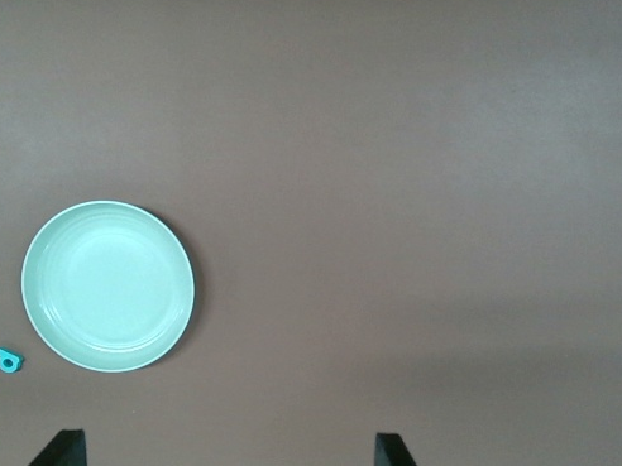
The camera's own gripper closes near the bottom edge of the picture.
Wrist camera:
[request] Current distance from fingertips to the pale mint-green plate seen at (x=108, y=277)? (Unit: centimeters) Digits only.
[reply] 44.9
